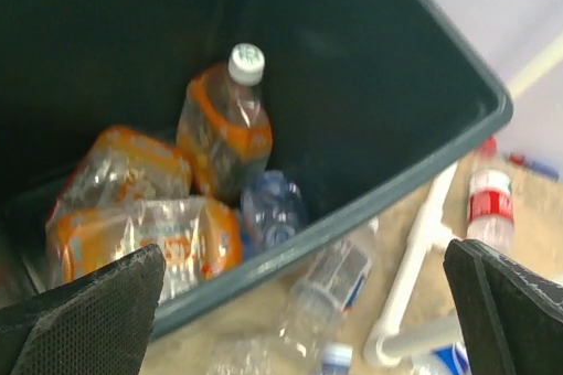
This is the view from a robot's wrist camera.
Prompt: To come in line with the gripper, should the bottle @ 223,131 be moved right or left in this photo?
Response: Right

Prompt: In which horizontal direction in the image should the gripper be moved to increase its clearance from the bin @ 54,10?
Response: Right

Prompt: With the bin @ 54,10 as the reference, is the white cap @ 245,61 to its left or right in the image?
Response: Right

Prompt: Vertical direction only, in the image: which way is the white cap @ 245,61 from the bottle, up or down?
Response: Up

